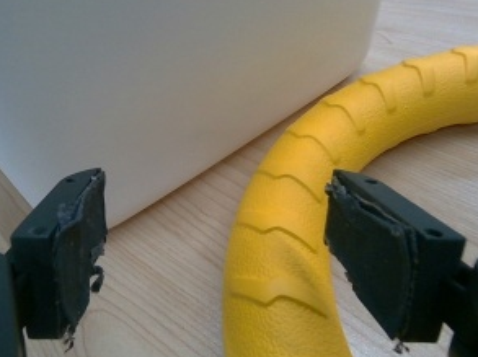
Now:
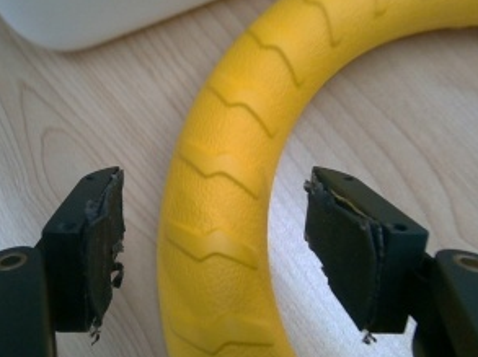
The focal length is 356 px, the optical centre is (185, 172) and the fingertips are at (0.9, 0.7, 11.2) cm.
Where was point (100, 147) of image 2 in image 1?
[142, 317]
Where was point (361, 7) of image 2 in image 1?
[375, 105]
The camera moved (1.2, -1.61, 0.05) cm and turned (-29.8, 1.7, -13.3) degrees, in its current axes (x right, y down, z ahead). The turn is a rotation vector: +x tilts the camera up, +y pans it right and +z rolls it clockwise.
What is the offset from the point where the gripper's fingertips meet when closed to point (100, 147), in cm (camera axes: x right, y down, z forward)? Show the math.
In image 1: (142, 317)
Lens distortion: small
Without the rotation = (142, 317) rotated by (29.8, -1.7, 13.3) degrees = (125, 112)
Shift in y = 112 − 147 = -35 px
Pixels from centre = 112 − 172 = -60 px
Depth = (focal length × move down − pixels from centre × move ahead) ÷ shift = (356 × (-1.61) − (-60) × 0.05) ÷ (-35) = (-573.16 − (-3)) ÷ (-35) = -570.16 ÷ (-35) = 16.3 cm
Right of the camera = (x − centre x) × depth ÷ focal length = (100 − 185) × 16.3 ÷ 356 = -3.9 cm
Down from the camera = (y − centre y) × depth ÷ focal length = (147 − 172) × 16.3 ÷ 356 = -1.1 cm
From the fingertips = (right, down, depth) − fingertips = (-3.9, -1.1, 16.3) − (0.9, 0.7, 11.2) = (-4.8, -1.8, 5.1) cm
If I closed now, would that point be between the fingertips? no
